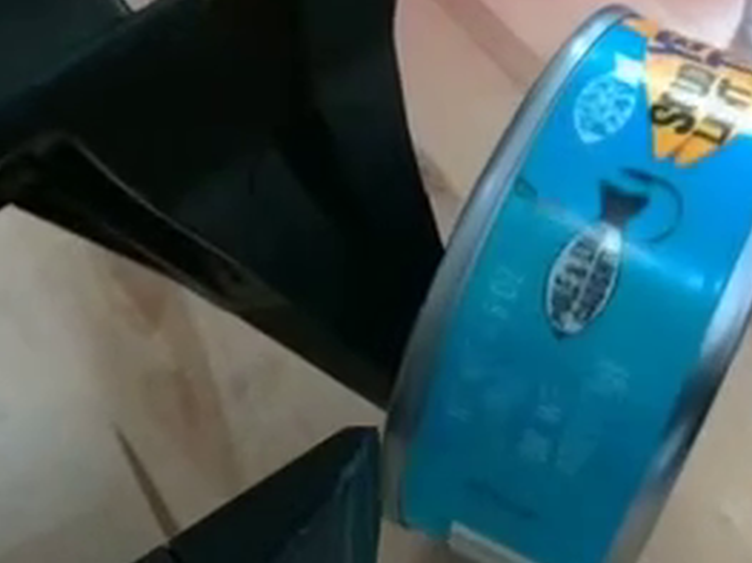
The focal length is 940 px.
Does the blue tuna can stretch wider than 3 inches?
No.
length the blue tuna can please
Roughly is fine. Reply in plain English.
I make the blue tuna can about 3 inches.
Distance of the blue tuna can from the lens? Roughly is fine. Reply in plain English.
4 inches, roughly.
